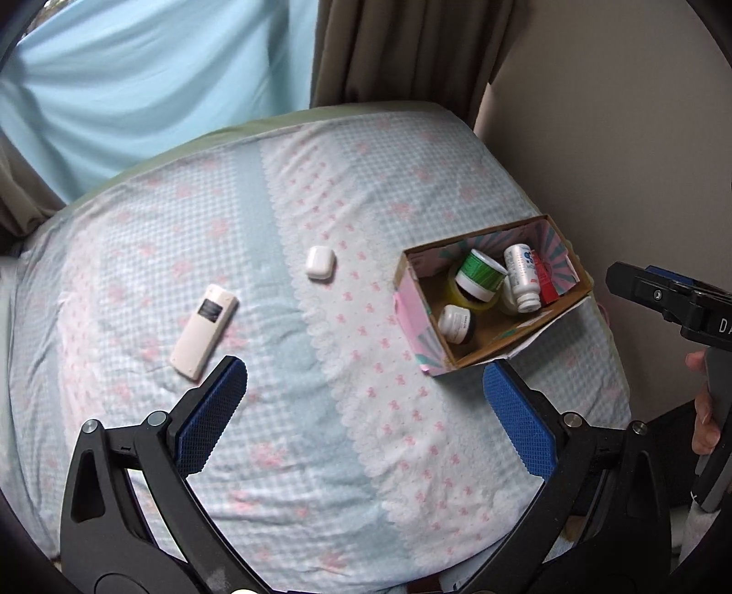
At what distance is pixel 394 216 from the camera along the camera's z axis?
0.464 meters

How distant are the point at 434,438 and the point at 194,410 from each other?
1.100 ft

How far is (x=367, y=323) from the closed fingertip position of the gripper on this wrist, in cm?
25.9

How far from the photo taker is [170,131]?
1.867 feet

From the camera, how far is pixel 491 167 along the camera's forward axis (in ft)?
1.778

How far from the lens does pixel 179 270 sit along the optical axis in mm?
398

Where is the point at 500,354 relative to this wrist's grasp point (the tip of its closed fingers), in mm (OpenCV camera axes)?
(162, 51, 170)

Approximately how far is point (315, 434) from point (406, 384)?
0.450 ft

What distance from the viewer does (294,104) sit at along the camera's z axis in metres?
0.712

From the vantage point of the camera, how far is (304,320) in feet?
1.259

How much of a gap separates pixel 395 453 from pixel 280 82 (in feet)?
2.941

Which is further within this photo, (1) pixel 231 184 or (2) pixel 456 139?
(2) pixel 456 139

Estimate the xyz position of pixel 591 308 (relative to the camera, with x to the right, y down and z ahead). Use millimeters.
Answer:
(436, 49, 408)

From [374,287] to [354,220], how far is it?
12.3 centimetres

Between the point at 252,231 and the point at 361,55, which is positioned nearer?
the point at 252,231

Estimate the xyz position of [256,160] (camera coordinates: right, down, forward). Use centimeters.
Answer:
(-22.0, -25.1, 50.7)

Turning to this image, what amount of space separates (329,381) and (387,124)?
1.820ft

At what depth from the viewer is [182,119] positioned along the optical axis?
561 mm

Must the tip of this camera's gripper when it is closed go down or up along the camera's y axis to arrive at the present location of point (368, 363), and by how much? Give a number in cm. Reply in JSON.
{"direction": "down", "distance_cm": 7.3}

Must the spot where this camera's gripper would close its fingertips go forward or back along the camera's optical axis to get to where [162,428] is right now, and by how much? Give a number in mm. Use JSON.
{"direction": "back", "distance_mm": 74}

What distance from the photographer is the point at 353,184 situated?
49.0 centimetres

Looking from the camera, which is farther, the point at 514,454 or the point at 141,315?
the point at 141,315

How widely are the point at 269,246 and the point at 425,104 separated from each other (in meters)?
0.580

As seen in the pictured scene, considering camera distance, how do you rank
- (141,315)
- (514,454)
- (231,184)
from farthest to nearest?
(231,184)
(141,315)
(514,454)

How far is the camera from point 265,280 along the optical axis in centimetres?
40.4

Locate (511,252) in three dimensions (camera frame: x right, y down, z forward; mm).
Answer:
(225, -46, 386)

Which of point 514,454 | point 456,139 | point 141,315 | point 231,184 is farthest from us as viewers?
point 456,139
